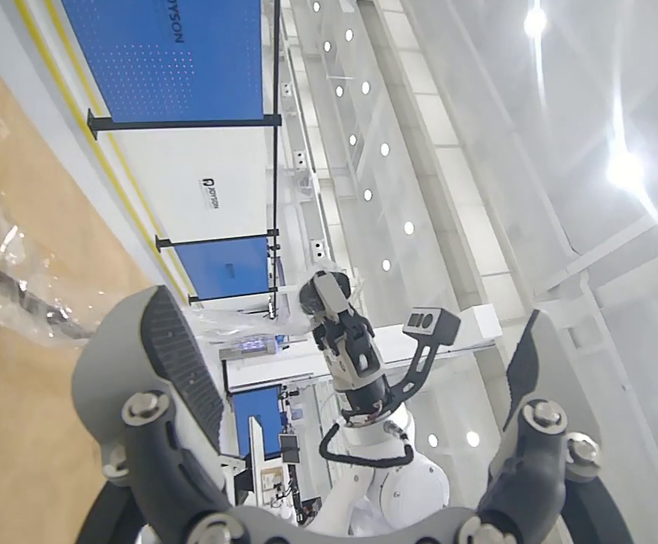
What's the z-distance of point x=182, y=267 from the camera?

About 403.2cm.

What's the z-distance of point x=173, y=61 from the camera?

About 211.4cm.

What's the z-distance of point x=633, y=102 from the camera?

About 366.8cm.

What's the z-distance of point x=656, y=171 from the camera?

About 355.0cm.

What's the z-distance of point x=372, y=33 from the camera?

About 724.8cm.

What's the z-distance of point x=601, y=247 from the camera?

About 419.2cm.

